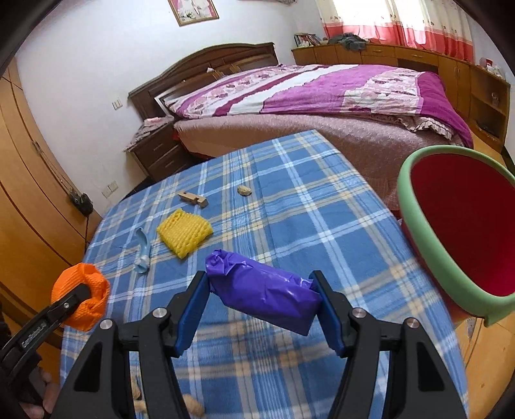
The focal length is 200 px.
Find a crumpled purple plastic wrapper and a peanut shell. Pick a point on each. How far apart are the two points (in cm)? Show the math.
Crumpled purple plastic wrapper: pixel (264, 290), depth: about 10.2 cm
Peanut shell: pixel (245, 191), depth: about 27.7 cm
Gap in the image plane: about 8.5 cm
Depth gap = 27.7 - 10.2 = 17.5 cm
Total distance = sqrt(gap in the image plane^2 + depth gap^2) = sqrt(8.5^2 + 17.5^2) = 19.5 cm
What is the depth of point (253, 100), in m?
0.954
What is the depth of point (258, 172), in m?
0.309
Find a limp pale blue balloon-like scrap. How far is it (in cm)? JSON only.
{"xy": [143, 255], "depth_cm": 25.1}
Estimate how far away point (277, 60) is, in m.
2.254
